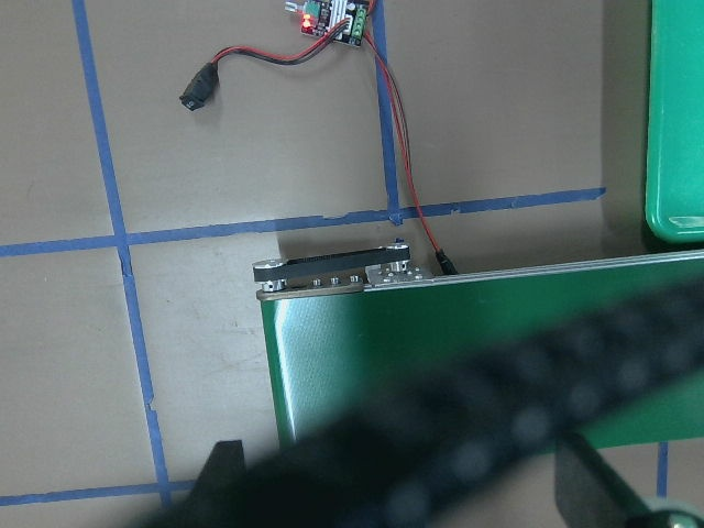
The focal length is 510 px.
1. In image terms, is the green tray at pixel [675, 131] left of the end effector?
No
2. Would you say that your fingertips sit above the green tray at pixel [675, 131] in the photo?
No.
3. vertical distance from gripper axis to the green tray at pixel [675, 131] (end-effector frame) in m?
The gripper's vertical error to the green tray at pixel [675, 131], expressed in its own frame, is 0.140m up.
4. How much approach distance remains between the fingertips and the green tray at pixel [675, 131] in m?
To be level with the green tray at pixel [675, 131], the gripper must still advance 0.291m.
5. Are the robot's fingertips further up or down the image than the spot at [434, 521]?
In the image, the robot's fingertips appear further up.
